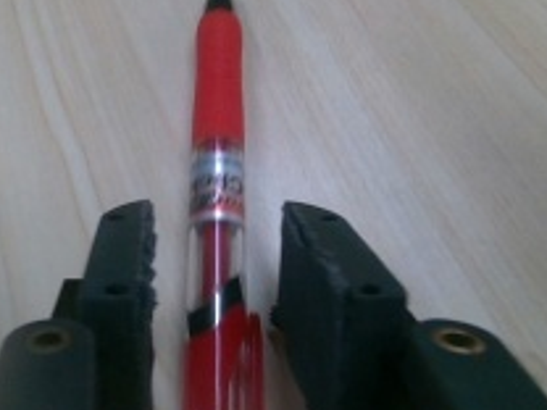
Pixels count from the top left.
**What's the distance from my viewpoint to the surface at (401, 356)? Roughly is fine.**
0.07 m

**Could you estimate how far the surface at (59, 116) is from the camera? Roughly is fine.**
0.14 m

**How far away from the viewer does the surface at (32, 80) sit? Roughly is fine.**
0.14 m

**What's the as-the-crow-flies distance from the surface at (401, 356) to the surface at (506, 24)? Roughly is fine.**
0.11 m

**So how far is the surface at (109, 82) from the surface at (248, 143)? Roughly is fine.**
0.04 m

